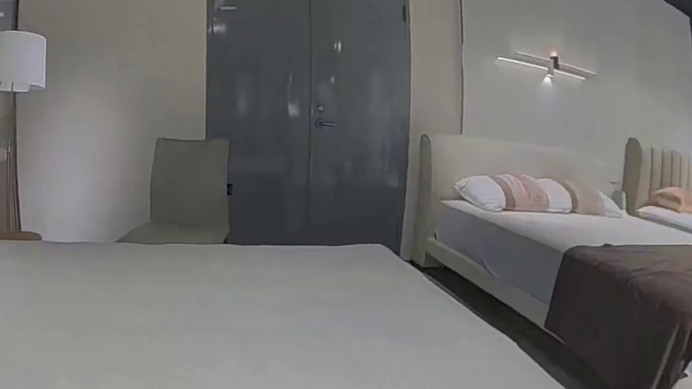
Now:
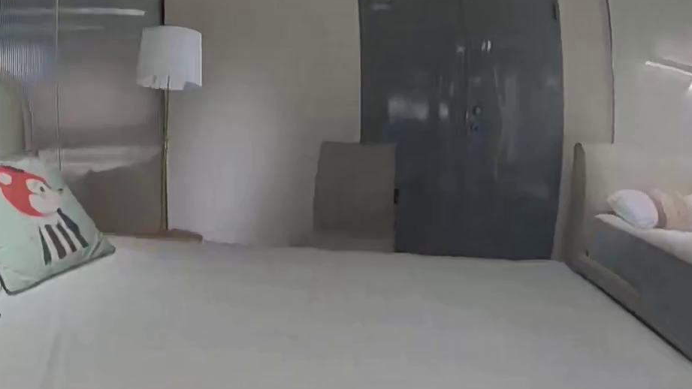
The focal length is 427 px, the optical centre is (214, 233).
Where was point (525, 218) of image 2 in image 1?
[372, 206]
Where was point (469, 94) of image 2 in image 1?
[314, 92]
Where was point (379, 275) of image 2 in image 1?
[187, 265]
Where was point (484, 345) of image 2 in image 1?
[266, 325]
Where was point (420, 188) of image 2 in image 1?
[265, 183]
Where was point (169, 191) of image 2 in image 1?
[20, 192]
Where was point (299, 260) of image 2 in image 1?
[114, 254]
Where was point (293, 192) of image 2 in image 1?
[140, 191]
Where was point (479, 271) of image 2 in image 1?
[292, 257]
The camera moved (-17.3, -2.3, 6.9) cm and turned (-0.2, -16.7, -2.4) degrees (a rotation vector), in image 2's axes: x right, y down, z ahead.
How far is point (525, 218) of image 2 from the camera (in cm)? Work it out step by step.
Match in image 1: (372, 206)
Lens distortion: too large to triangulate
Depth ≈ 240.6 cm
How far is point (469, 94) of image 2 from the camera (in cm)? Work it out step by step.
Match in image 1: (314, 92)
Lens distortion: too large to triangulate
Depth ≈ 237.0 cm
